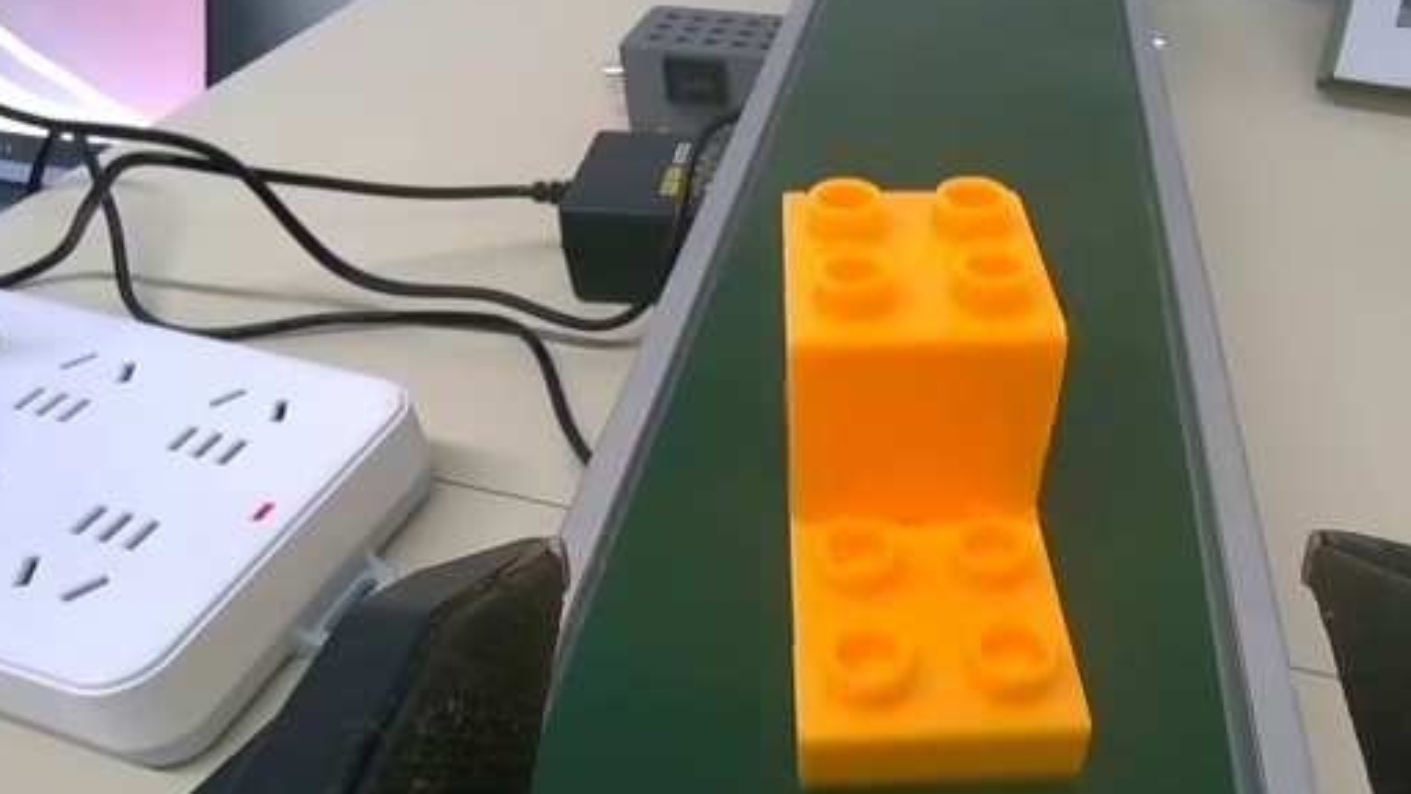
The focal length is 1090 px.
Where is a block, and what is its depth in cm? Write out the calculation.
Pixel: (927, 470)
Edge pixels: (919, 190), (945, 782)
Span in pixels = √((945 - 919)² + (782 - 190)²) = 593 px
Physical span ≈ 7.3 cm
Depth = focal length · physical span / span in pixels = 1090 · 7.3 / 593 = 13.4 cm
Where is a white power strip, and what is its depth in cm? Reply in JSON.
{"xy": [133, 514], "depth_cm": 21.8}
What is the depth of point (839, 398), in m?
0.121
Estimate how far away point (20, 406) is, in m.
0.241
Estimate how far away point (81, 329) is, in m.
0.263
